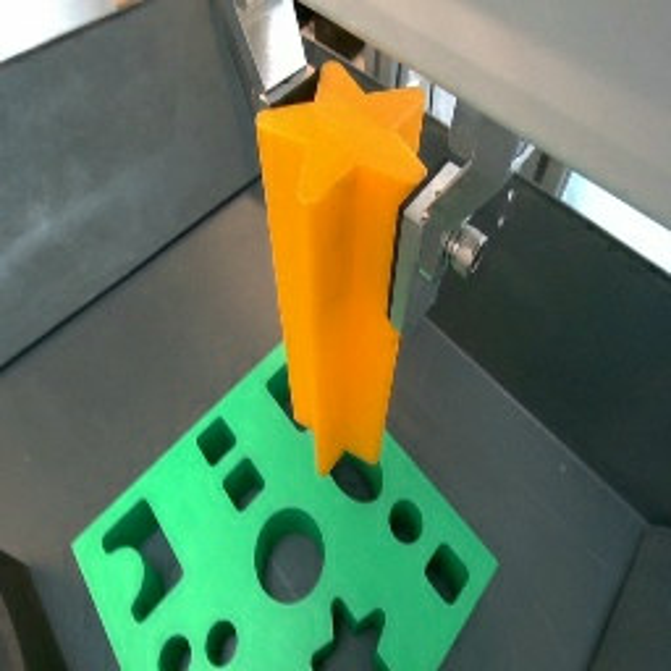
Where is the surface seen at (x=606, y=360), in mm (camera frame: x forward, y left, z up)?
(334, -230, -16)

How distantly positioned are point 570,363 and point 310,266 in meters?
0.325

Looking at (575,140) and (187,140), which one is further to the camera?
(187,140)

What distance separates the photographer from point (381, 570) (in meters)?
0.298

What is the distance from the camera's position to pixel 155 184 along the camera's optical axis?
0.504m

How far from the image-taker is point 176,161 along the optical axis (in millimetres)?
515

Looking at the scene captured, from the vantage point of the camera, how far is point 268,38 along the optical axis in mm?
124

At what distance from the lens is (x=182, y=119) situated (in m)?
0.511

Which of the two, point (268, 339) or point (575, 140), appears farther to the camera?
point (268, 339)

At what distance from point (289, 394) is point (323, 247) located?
11.22 inches

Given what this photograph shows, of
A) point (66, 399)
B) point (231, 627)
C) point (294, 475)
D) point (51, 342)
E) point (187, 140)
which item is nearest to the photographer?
point (231, 627)

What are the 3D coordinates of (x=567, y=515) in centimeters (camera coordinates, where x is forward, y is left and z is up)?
(36.5, -21.6, -12.2)

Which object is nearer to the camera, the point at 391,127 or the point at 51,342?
the point at 391,127

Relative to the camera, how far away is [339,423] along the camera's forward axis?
0.643 ft

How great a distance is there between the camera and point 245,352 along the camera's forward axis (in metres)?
0.444

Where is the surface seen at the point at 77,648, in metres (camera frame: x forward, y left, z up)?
(0.318, 0.197, -0.185)

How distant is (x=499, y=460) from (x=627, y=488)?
0.361ft

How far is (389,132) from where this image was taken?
0.122 metres

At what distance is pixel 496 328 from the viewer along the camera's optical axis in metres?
0.400

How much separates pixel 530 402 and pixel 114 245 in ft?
1.577

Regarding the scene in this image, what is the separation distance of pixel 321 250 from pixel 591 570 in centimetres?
36.0

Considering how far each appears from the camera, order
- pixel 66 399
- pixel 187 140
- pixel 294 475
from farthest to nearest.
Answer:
1. pixel 187 140
2. pixel 66 399
3. pixel 294 475
